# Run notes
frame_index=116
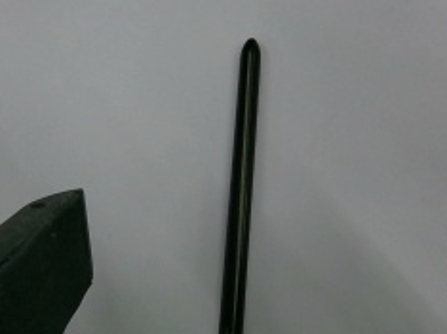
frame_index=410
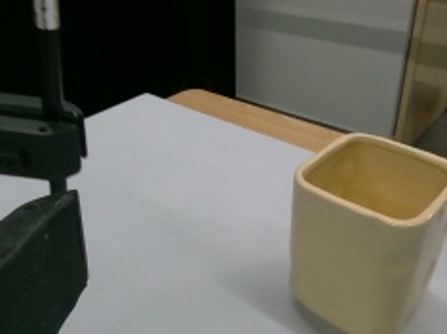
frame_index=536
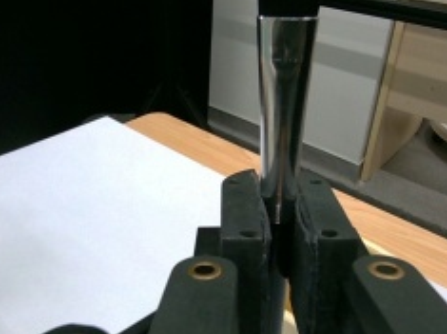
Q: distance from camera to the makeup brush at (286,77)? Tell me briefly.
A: Somewhere near 8.2cm.
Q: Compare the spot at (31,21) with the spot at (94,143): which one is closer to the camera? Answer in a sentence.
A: It looks like the spot at (94,143) is nearer.
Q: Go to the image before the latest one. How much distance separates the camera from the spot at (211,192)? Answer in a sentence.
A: The spot at (211,192) sits about 42.5cm away.
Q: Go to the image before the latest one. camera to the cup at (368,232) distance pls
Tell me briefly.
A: Close to 21.4cm.
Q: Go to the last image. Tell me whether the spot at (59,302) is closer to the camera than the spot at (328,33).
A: Yes
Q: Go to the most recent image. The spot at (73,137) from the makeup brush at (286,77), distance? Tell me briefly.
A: Around 54.0cm.
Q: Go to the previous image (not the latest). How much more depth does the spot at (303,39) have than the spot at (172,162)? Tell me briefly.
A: Close to 113.8cm.
